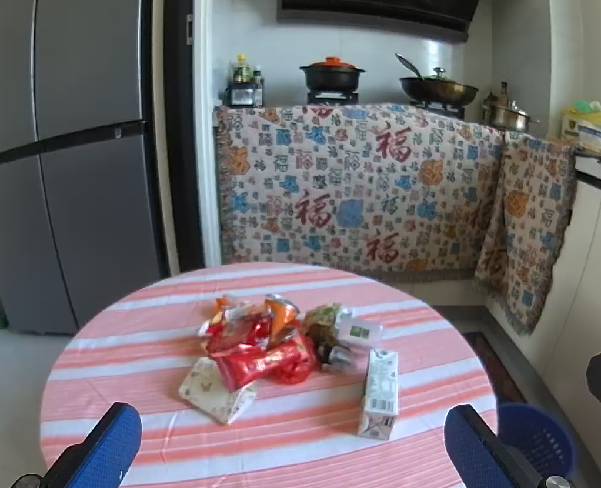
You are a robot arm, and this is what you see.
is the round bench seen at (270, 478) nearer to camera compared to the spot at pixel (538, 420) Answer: yes
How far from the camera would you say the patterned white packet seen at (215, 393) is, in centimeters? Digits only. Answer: 40.7
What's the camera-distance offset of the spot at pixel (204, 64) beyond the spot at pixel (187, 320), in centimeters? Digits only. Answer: 36.9
